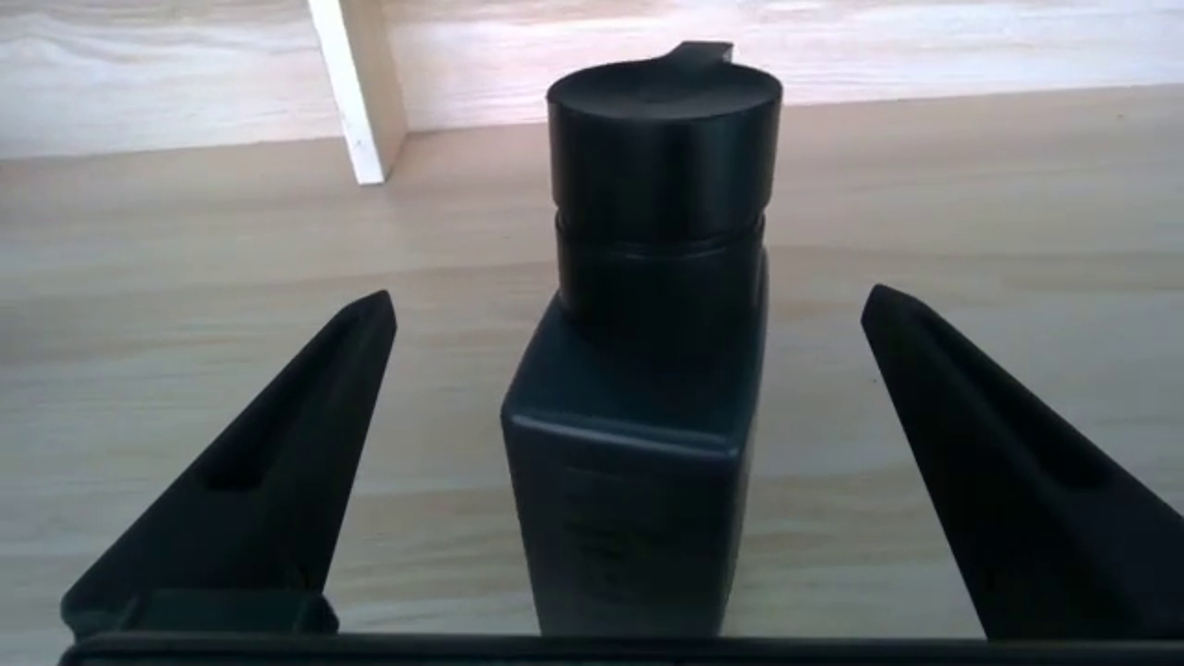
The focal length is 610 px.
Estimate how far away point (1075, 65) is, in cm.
41.7
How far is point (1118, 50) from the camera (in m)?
0.409
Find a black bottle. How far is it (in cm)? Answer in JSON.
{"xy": [631, 398], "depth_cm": 8.4}
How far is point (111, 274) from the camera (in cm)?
31.0
